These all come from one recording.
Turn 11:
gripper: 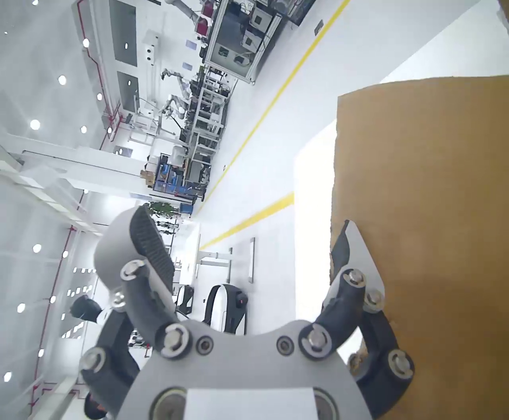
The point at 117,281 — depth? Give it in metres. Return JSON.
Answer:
{"result_m": 0.08}
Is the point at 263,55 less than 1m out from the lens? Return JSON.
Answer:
{"result": false}
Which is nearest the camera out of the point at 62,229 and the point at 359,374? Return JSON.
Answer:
{"result": "point at 359,374"}
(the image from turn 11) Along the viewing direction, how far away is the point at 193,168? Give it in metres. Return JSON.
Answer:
{"result_m": 5.43}
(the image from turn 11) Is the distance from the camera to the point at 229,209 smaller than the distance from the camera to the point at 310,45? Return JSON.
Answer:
{"result": false}
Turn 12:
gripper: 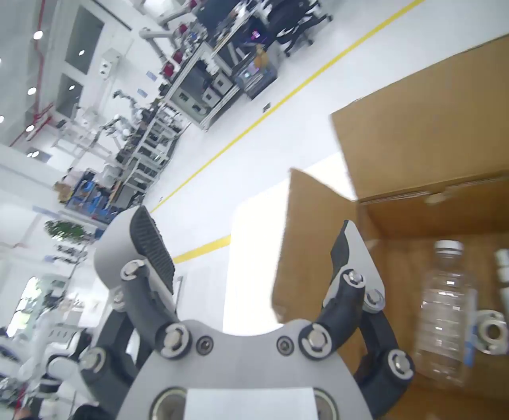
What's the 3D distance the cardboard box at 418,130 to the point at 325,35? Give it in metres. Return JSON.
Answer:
{"result_m": 2.72}
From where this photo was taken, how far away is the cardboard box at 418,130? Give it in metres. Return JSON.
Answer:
{"result_m": 0.20}
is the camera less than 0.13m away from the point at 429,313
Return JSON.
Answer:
{"result": false}
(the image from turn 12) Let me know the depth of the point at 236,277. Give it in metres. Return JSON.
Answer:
{"result_m": 0.59}
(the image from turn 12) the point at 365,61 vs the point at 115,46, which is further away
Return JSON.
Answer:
{"result": "point at 115,46"}
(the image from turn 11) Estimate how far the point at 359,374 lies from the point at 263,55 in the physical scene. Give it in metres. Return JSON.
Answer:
{"result_m": 3.99}
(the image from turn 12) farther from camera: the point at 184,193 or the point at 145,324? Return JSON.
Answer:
{"result": "point at 184,193"}
